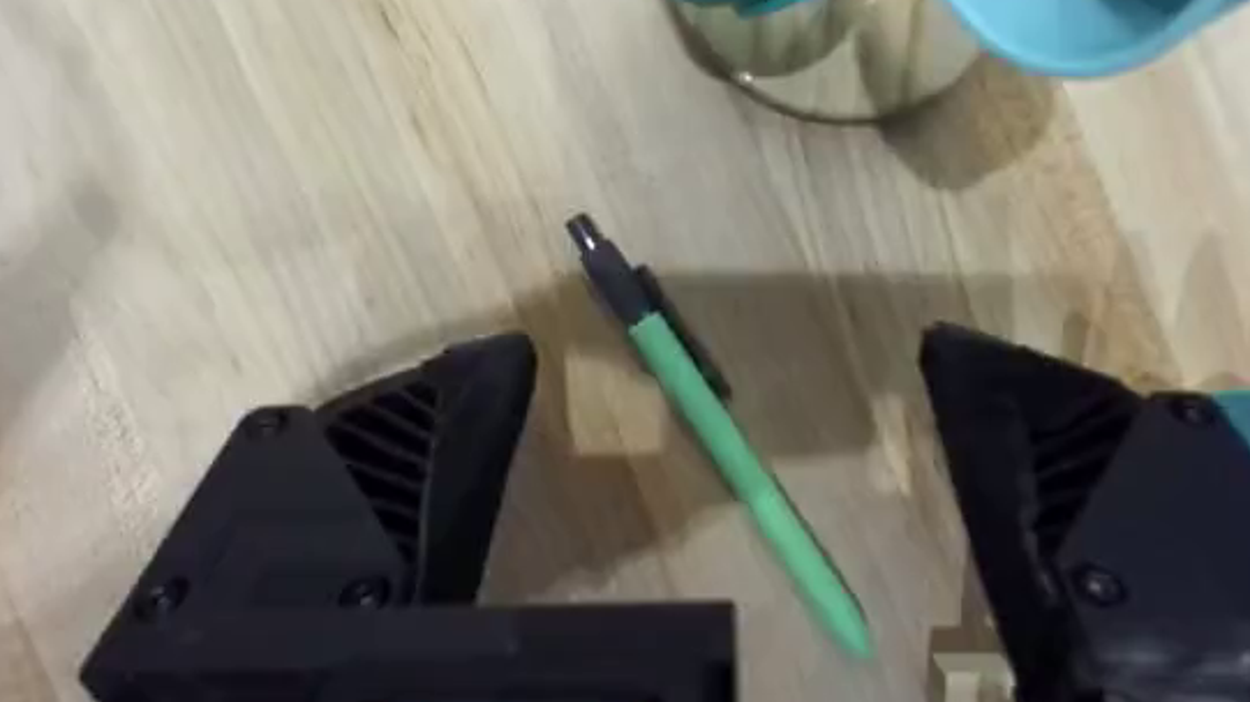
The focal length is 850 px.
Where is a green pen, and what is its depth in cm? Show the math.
Location: (622, 287)
Edge pixels: (576, 215), (870, 652)
Span in pixels = √((870 - 576)² + (652 - 215)²) = 527 px
Physical span ≈ 14.5 cm
Depth = focal length × physical span / span in pixels = 850 × 14.5 / 527 = 23.4 cm
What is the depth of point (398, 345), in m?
0.229
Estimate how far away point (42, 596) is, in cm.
22.1
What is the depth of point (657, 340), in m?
0.227
